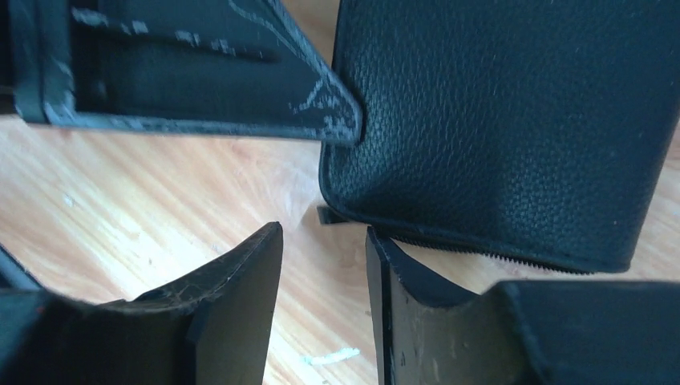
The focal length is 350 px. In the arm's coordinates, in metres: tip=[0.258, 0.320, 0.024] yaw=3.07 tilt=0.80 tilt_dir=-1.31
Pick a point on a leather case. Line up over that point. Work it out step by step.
Leather case: pixel (518, 92)
Spot straight below the gripper: (331, 226)
Offset right in the image ≈ 0.072 m
Offset up in the image ≈ 0.053 m
Image right, in the arm's axes = (cos(yaw), sin(yaw)) = (cos(3.07), sin(3.07)) = (-0.997, 0.072)
Image up, in the arm's axes = (-sin(yaw), cos(yaw)) = (-0.072, -0.997)
Move = offset right × image right + offset up × image up = 0.072 × (-0.997, 0.072) + 0.053 × (-0.072, -0.997) = (-0.076, -0.048) m
New position = tip + move = (0.258, 0.320) + (-0.076, -0.048) = (0.182, 0.272) m
Length of the move = √((-0.076)² + (-0.048)²) = 0.090 m
Lined up already (within 0.02 m)? 0.090 ≥ 0.02, so no
